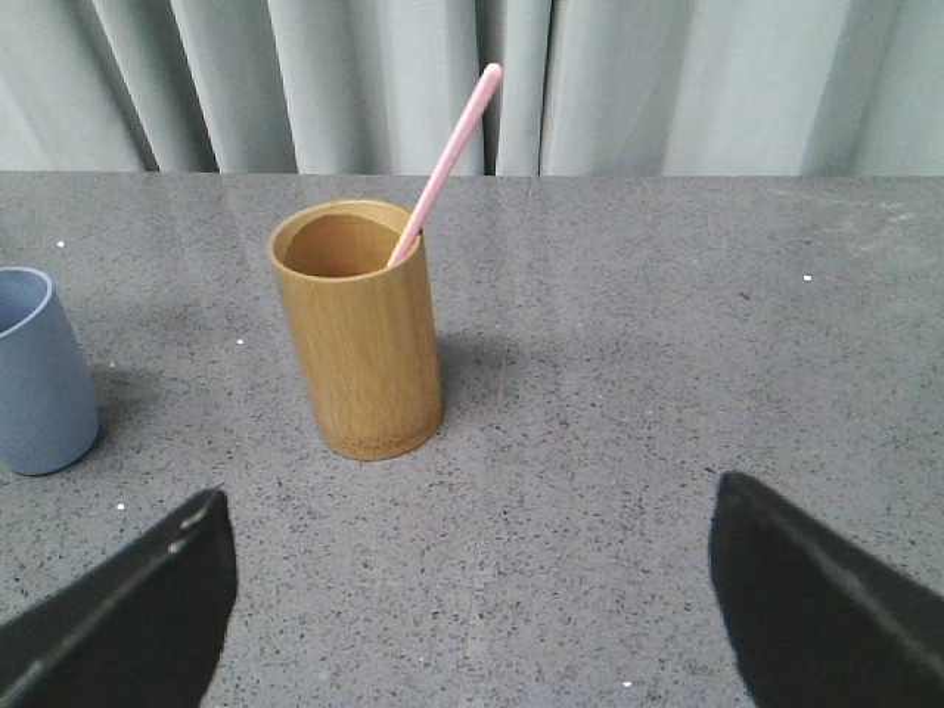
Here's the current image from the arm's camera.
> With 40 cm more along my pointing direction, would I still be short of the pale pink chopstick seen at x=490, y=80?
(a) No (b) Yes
(a) No
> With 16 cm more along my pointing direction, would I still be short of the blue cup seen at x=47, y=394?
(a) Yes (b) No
(a) Yes
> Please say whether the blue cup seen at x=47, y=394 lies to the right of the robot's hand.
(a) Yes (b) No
(b) No
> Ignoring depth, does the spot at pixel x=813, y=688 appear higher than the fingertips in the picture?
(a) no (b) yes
(a) no
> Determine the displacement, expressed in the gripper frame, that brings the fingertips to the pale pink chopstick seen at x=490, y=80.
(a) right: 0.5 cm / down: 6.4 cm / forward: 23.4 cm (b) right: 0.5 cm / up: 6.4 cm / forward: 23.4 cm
(b) right: 0.5 cm / up: 6.4 cm / forward: 23.4 cm
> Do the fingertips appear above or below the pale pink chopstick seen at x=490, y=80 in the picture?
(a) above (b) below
(b) below
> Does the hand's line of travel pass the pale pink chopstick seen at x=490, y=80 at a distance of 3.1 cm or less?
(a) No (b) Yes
(a) No
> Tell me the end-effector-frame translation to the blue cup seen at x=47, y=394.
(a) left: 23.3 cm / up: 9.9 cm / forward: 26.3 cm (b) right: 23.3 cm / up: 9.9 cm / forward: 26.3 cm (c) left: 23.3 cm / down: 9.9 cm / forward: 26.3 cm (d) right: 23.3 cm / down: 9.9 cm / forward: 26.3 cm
(c) left: 23.3 cm / down: 9.9 cm / forward: 26.3 cm
